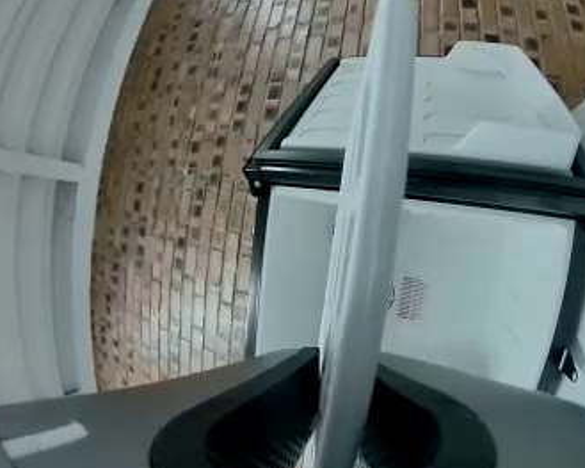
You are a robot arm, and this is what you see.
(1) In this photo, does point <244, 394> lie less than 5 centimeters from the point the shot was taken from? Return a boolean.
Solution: False
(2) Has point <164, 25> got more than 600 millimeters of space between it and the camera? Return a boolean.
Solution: True
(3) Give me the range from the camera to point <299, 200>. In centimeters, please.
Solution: 43.1 centimeters.
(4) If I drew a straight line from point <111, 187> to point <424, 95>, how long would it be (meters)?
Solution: 1.354 meters.
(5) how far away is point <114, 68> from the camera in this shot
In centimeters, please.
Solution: 124.9 centimeters.
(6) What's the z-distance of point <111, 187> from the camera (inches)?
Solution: 46.3 inches.
